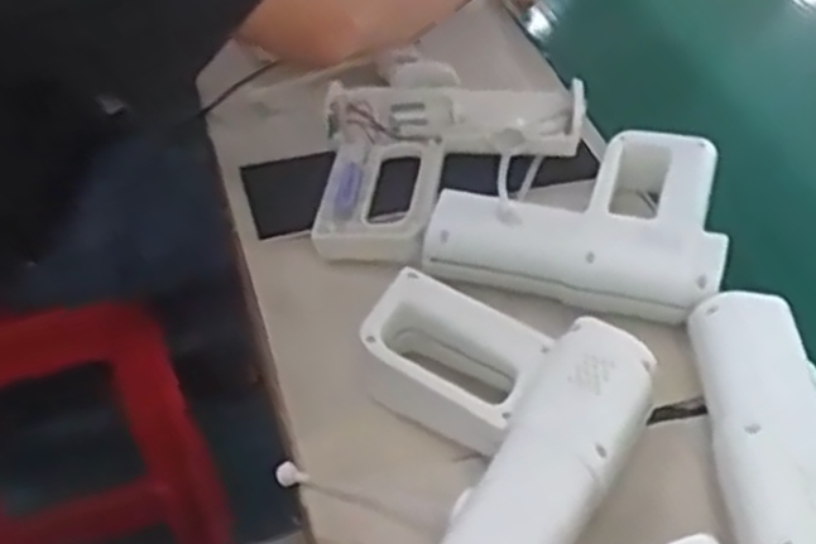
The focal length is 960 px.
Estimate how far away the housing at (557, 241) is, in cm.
74.0
